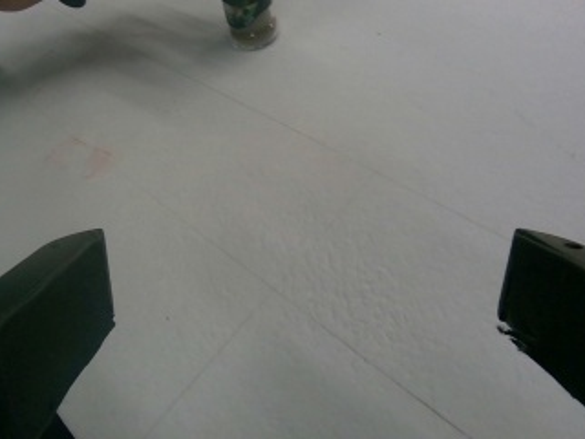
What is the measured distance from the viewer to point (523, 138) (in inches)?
9.60

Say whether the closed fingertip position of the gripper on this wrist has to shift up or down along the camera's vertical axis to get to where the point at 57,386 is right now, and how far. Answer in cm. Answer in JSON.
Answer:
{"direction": "down", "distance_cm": 2.3}

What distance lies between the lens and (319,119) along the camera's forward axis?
0.265m

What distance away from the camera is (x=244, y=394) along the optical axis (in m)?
0.178

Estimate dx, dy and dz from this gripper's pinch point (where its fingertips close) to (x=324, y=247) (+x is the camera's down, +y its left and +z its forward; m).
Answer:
(0.009, -0.015, 0.101)

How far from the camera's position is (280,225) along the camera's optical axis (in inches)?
8.80

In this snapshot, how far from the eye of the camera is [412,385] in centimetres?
17.5

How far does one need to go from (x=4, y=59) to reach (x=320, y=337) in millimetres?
369

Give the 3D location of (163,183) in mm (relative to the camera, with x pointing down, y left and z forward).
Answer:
(-23, 82, 247)

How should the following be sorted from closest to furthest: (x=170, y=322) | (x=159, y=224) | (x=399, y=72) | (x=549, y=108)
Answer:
(x=170, y=322), (x=159, y=224), (x=549, y=108), (x=399, y=72)

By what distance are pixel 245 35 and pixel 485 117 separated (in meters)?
0.180

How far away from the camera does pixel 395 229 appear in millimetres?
217

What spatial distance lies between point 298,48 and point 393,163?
133 mm

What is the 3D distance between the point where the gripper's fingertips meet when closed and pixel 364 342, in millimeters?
94

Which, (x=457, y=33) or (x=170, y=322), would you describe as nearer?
(x=170, y=322)

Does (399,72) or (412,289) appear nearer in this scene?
(412,289)

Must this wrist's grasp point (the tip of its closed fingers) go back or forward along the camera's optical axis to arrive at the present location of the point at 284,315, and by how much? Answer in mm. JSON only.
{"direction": "forward", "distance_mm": 83}

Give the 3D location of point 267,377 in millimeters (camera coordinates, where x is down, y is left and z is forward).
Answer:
(72, 11, 181)

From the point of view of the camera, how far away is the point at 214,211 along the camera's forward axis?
9.14 inches

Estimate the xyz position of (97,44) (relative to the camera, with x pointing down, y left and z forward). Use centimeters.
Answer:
(-15.4, 17.1, 33.7)

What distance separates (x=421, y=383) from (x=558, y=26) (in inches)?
10.91

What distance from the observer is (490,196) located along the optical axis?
0.224 meters

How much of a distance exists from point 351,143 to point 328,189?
0.126ft

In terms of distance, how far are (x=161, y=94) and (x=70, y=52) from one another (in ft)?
0.386

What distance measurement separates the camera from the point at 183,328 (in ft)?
0.643

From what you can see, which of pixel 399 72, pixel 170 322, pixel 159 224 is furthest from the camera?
pixel 399 72
